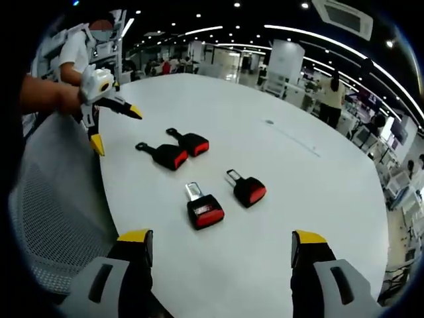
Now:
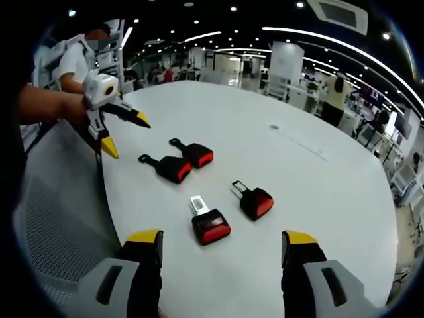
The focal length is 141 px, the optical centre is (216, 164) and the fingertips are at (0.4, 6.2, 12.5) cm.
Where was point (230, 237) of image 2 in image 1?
[224, 222]
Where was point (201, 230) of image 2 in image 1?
[196, 215]
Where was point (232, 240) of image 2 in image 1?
[225, 226]
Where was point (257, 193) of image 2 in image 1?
[250, 181]
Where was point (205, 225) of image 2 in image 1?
[200, 210]
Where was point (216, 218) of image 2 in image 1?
[210, 203]
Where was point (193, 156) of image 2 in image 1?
[189, 145]
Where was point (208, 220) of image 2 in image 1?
[203, 205]
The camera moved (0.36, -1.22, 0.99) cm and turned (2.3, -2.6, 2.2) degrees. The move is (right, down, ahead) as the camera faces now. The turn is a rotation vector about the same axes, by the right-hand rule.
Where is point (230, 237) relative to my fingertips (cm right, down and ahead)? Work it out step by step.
Match in image 1: (224, 222)
Lens distortion: small
With the camera's turn undone = (224, 222) rotated by (-2.3, 2.6, -2.2) degrees = (233, 228)
Shift in y = 228 - 237 = -9 px, too small to triangulate
Depth by eye ≈ 20.7 cm
Right of the camera ≈ 2.4 cm
Down from the camera ≈ 12.0 cm
From the fingertips = (right, down, depth) - fingertips = (2.4, 12.0, 20.7) - (0.4, 6.2, 12.5) = (2.0, 5.8, 8.2) cm
Between the fingers? no
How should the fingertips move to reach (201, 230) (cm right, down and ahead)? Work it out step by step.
Match in image 1: (196, 215)
Lens distortion: small
With the camera's turn undone = (196, 215) rotated by (-2.3, 2.6, -2.2) degrees = (204, 222)
Shift in y = 222 - 230 = -8 px, too small to triangulate
Depth by eye ≈ 18.9 cm
Right of the camera ≈ -2.1 cm
Down from the camera ≈ 9.8 cm
From the fingertips = (right, down, depth) - fingertips = (-2.1, 9.8, 18.9) - (0.4, 6.2, 12.5) = (-2.5, 3.6, 6.4) cm
Between the fingers? no
